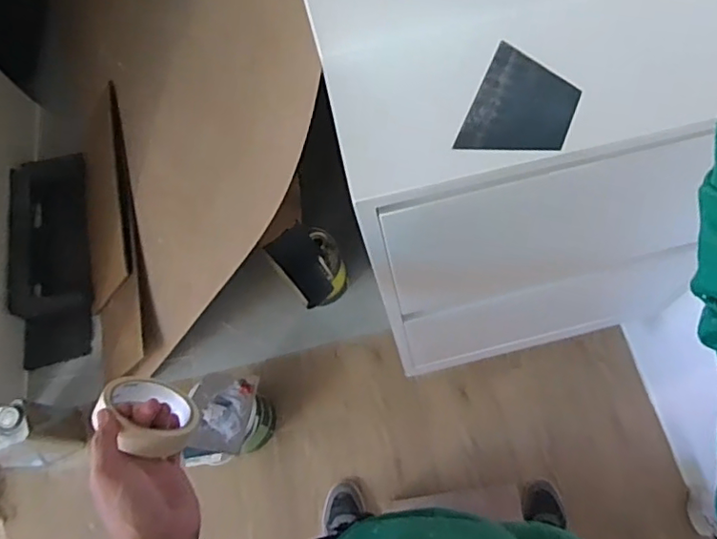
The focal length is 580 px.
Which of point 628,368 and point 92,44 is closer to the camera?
point 628,368

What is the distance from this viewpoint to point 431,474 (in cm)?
148.6

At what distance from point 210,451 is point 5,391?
27.28 inches

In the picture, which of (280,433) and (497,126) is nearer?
(497,126)

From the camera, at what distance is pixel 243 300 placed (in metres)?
1.59

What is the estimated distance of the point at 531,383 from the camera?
61.05 inches

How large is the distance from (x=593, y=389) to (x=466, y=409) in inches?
13.43

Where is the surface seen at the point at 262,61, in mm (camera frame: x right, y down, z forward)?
(-204, -448, 1232)

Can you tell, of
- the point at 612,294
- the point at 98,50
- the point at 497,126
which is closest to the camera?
the point at 497,126

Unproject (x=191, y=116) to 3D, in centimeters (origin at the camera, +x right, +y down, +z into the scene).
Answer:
(-42.0, -38.8, 147.8)

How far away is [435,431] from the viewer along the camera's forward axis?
4.981ft

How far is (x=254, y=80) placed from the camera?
49.75 inches

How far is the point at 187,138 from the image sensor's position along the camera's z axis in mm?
1485

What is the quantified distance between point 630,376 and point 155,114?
1.46 m

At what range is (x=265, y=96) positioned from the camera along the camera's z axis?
122.9 centimetres

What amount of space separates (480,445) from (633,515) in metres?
0.39

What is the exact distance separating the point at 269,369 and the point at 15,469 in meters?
0.65

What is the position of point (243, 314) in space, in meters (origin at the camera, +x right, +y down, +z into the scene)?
(-0.304, 0.117, 1.596)

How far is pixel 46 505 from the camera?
1582mm

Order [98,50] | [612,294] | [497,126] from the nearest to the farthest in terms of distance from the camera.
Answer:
1. [497,126]
2. [612,294]
3. [98,50]

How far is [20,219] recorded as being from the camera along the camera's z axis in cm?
179.2

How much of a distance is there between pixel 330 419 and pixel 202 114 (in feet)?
2.77

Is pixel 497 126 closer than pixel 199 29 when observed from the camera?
Yes
